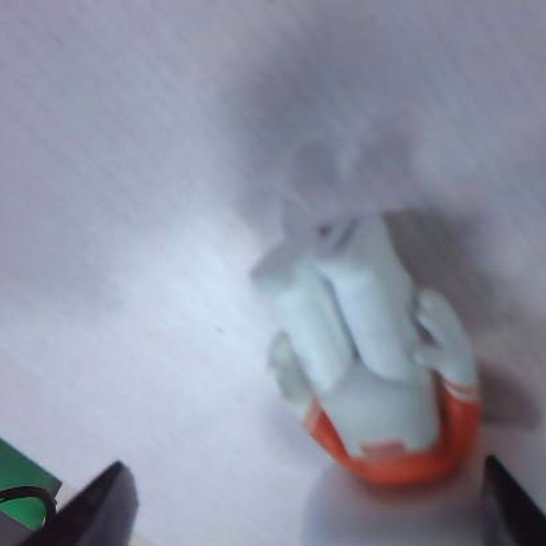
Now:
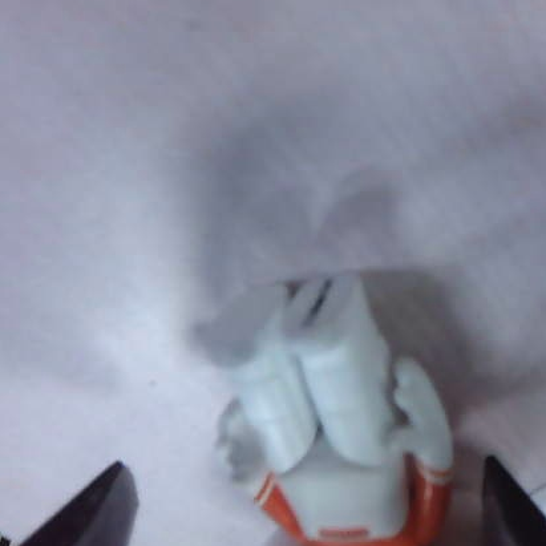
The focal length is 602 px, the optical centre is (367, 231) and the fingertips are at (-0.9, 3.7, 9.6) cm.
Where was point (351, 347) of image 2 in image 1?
[375, 271]
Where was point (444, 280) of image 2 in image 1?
[459, 218]
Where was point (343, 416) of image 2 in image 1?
[373, 336]
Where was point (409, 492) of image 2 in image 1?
[439, 408]
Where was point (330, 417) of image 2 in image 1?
[362, 337]
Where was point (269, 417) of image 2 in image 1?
[310, 342]
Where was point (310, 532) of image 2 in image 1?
[352, 449]
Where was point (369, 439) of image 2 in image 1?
[397, 355]
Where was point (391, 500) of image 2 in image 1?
[421, 414]
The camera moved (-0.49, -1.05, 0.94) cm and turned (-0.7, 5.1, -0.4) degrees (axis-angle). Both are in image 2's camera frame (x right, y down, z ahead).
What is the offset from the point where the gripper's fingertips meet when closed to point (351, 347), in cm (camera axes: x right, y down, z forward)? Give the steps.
Match in image 1: (375, 271)
Lens distortion: small
With the camera's turn undone = (375, 271) rotated by (0.7, -5.1, 0.4) degrees = (321, 264)
Disparity in y = 264 - 347 = -83 px
Pixels from centre = 264 - 231 = 33 px
Depth = (focal length · move down - pixels from centre · move ahead) / disparity = (602 · (-1.05) - 33 · 0.94) / (-83) = (-632.1 - 31.02) / (-83) = -663.12 / (-83) = 8.0 cm
Right of the camera = (x - centre x) · depth / focal length = (351 - 367) · 8.0 / 602 = -0.2 cm
Down from the camera = (y - centre y) · depth / focal length = (347 - 231) · 8.0 / 602 = 1.5 cm
From the fingertips = (right, down, depth) - fingertips = (-0.2, 1.5, 8.0) - (-0.9, 3.7, 9.6) = (0.7, -2.2, -1.6) cm
Between the fingers? no
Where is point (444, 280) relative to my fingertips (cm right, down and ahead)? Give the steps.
Match in image 1: (459, 218)
Lens distortion: small
With the camera's turn undone = (459, 218) rotated by (0.7, -5.1, 0.4) degrees = (405, 211)
Disparity in y = 211 - 280 = -69 px
Pixels from centre = 211 - 231 = -20 px
Depth = (focal length · move down - pixels from centre · move ahead) / disparity = (602 · (-1.05) - (-20) · 0.94) / (-69) = (-632.1 - (-18.8)) / (-69) = -613.3 / (-69) = 8.9 cm
Right of the camera = (x - centre x) · depth / focal length = (444 - 367) · 8.9 / 602 = 1.1 cm
Down from the camera = (y - centre y) · depth / focal length = (280 - 231) · 8.9 / 602 = 0.7 cm
From the fingertips = (right, down, depth) - fingertips = (1.1, 0.7, 8.9) - (-0.9, 3.7, 9.6) = (2.0, -3.0, -0.7) cm
Between the fingers? no
